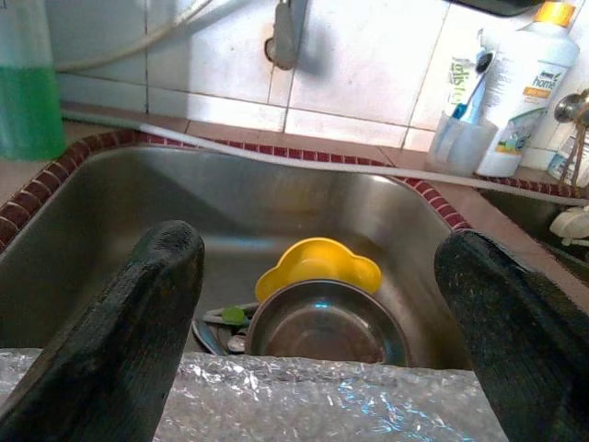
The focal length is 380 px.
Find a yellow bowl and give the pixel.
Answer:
[317,265]

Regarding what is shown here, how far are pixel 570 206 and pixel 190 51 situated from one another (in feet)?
1.98

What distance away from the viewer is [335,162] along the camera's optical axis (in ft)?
1.60

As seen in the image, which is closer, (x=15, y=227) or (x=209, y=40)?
(x=15, y=227)

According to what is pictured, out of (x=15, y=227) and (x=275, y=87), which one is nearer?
(x=15, y=227)

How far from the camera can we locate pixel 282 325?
394mm

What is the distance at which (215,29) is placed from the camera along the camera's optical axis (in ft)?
1.51

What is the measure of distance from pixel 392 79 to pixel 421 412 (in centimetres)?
46.6

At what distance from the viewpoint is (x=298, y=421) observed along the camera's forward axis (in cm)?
15.4

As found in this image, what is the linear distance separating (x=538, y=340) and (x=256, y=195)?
440mm

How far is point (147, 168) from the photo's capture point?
443 millimetres

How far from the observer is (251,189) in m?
0.48

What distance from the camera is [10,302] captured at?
0.25 meters

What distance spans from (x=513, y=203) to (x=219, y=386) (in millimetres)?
519

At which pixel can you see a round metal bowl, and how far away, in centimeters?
[327,326], 40.0 centimeters

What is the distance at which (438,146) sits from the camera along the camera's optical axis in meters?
0.48

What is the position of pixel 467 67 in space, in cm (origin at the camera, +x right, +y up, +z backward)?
(19.7, 17.9, -42.5)

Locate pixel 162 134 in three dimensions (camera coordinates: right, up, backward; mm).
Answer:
(-162, 105, -443)

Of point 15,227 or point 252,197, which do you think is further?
point 252,197
